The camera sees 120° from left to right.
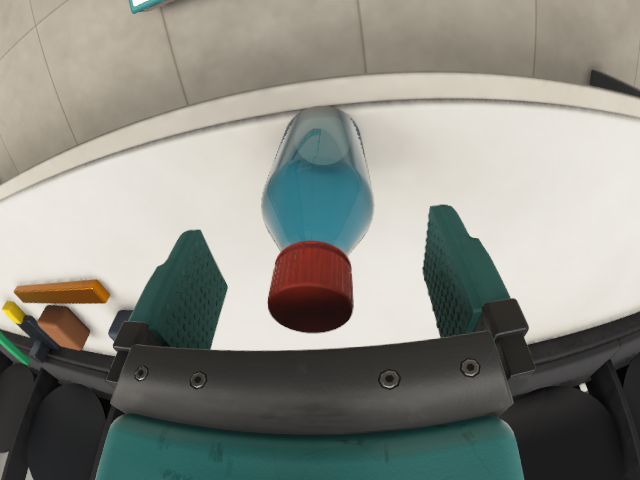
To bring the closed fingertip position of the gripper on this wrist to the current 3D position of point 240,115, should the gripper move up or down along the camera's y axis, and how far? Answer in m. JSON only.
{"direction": "up", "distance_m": 0.096}

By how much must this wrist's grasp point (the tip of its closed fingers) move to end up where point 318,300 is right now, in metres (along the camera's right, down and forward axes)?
(0.001, 0.015, -0.033)

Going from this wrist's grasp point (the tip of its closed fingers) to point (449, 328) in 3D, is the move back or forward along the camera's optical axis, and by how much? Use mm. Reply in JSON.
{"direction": "back", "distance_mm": 35}

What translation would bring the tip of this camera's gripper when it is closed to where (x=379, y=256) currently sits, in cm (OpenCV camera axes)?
(5.9, 1.1, 16.0)

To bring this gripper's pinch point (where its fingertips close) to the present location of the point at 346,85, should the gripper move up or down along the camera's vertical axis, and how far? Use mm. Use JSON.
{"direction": "up", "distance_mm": 110}

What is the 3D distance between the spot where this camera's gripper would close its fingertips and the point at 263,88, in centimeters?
13.3

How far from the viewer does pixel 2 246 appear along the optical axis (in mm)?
315

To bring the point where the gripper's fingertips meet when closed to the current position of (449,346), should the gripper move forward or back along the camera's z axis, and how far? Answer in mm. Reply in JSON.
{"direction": "back", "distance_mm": 71}

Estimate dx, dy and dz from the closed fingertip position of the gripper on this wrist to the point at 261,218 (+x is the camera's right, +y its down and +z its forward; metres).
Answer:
(-0.050, -0.024, 0.135)

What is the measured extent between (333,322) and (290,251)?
0.098 ft

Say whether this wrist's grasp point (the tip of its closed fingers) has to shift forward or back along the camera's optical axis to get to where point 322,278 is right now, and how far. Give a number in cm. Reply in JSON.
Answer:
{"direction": "back", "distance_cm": 3.5}

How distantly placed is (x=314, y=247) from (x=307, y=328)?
1.19 inches

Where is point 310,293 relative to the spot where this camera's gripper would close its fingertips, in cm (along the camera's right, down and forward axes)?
(-0.1, 1.2, -3.5)

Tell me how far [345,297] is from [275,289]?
23 mm

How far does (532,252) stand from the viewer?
0.921 ft

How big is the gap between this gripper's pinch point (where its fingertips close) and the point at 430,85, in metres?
0.146

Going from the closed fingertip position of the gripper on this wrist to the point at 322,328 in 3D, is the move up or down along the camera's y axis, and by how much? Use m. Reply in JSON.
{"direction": "down", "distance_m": 0.028}

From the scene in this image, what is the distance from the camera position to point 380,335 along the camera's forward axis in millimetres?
386

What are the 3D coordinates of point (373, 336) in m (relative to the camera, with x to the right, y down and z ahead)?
(0.071, 0.128, 0.388)

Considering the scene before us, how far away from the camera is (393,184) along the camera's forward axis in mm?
238
